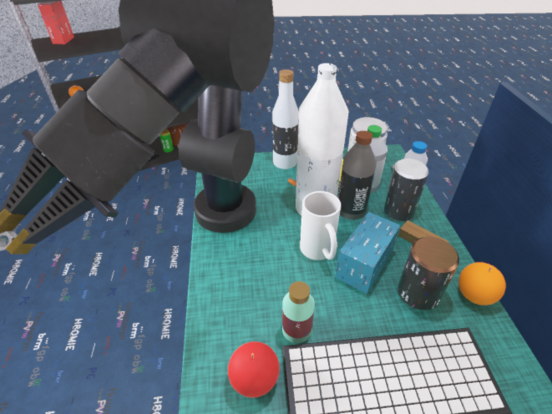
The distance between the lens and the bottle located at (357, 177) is 71.6 cm.
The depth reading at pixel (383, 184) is 87.7 cm.
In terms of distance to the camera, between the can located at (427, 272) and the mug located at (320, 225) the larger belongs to the mug.
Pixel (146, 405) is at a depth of 133.4 cm.
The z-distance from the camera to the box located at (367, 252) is 63.0 cm.
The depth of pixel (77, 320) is 158.2 cm.
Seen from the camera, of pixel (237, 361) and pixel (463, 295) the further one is pixel (463, 295).
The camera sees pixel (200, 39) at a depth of 31.1 cm.
